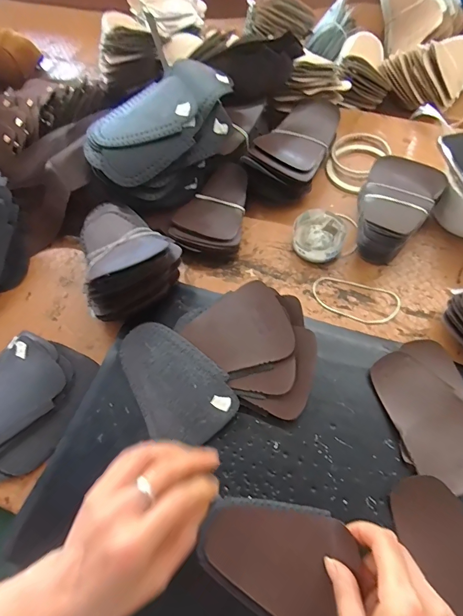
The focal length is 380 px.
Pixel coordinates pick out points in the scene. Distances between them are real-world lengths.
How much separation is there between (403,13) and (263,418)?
0.714 metres

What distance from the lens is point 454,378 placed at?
1.219 feet

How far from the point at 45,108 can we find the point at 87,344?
1.198 feet

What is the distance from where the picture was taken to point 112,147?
461 millimetres

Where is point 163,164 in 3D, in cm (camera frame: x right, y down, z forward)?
(-8.3, -17.5, 45.9)

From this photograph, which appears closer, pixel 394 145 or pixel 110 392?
pixel 110 392

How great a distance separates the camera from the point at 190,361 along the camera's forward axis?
38.0 cm

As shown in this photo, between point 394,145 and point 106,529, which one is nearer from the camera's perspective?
point 106,529

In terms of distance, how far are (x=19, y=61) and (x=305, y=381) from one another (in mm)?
703

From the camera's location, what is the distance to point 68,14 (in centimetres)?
87.2

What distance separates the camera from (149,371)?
0.382m

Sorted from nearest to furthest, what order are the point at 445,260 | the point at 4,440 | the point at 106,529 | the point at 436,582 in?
the point at 106,529, the point at 436,582, the point at 4,440, the point at 445,260

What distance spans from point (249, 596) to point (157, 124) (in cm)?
49.4

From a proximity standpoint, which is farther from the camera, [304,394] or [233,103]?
[233,103]

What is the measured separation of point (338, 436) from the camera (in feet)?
1.185

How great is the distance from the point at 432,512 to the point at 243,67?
1.896 feet

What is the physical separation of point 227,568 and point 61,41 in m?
1.031

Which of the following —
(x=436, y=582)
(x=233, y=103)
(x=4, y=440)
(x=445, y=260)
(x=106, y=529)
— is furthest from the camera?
(x=233, y=103)

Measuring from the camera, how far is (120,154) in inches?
18.16

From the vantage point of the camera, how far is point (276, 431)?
1.203ft

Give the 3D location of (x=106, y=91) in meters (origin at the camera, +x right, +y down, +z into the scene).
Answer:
(-0.200, -0.347, 0.602)

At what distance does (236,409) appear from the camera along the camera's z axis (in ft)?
1.197

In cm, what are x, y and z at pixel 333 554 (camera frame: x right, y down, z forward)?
(8.4, 20.3, 30.9)
